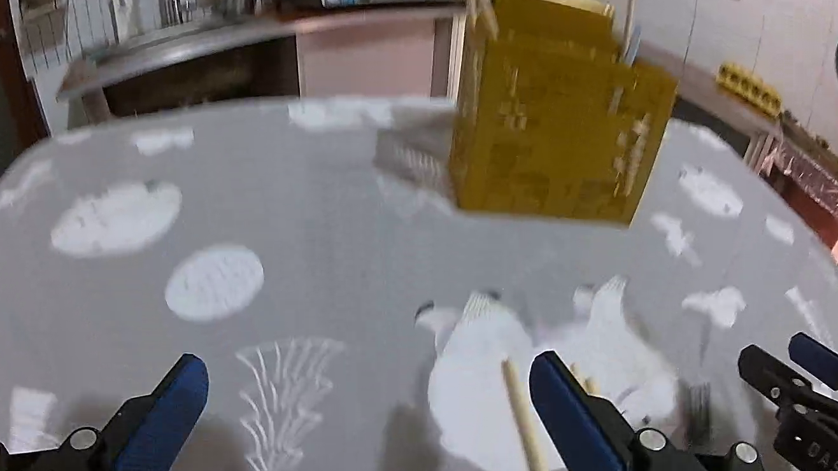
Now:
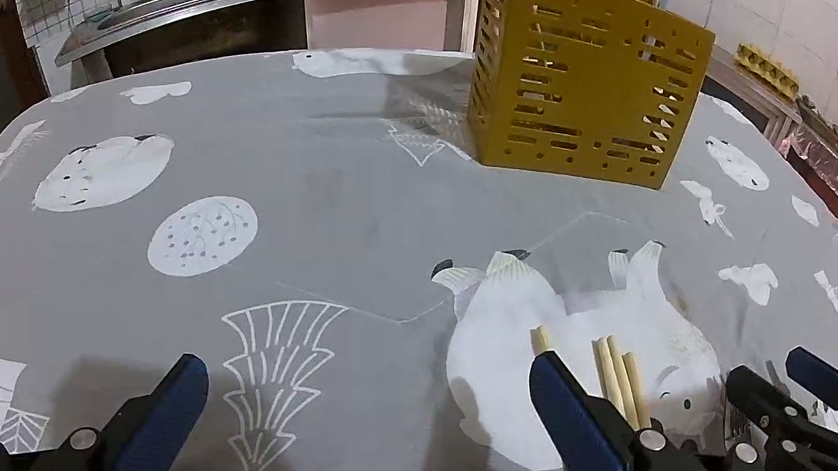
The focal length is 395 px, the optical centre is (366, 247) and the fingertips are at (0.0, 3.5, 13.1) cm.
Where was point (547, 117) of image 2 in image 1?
[520, 167]
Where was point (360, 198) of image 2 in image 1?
[352, 247]
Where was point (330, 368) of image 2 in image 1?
[331, 396]
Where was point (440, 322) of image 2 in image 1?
[422, 356]
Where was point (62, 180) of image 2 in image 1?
[78, 225]
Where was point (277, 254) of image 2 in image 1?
[282, 298]
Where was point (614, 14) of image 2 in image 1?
[581, 73]
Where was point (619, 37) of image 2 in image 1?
[586, 92]
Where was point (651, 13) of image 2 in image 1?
[616, 68]
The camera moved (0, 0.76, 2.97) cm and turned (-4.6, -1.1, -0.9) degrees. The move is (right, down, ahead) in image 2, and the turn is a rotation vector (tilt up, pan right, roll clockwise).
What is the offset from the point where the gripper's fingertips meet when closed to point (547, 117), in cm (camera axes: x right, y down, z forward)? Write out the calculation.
In image 1: (520, 167)
Lens distortion: too large to triangulate
Depth by eye ≈ 21.4 cm
Right of the camera ≈ 11.1 cm
Down from the camera ≈ -8.0 cm
Offset = (right, down, depth) − fingertips = (11.1, -8.0, 21.4) − (0.0, 3.5, 13.1) = (11.1, -11.5, 8.3) cm
Between the fingers? no
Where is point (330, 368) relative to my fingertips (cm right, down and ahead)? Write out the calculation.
In image 1: (331, 396)
Lens distortion: small
Without the rotation = (331, 396) rotated by (4.6, 1.1, 0.9) degrees = (337, 360)
Shift in y = 360 − 368 = -8 px, too small to triangulate
Depth by eye ≈ 14.7 cm
Right of the camera ≈ -1.4 cm
Down from the camera ≈ 4.7 cm
Offset = (right, down, depth) − fingertips = (-1.4, 4.7, 14.7) − (0.0, 3.5, 13.1) = (-1.4, 1.2, 1.6) cm
Between the fingers? maybe
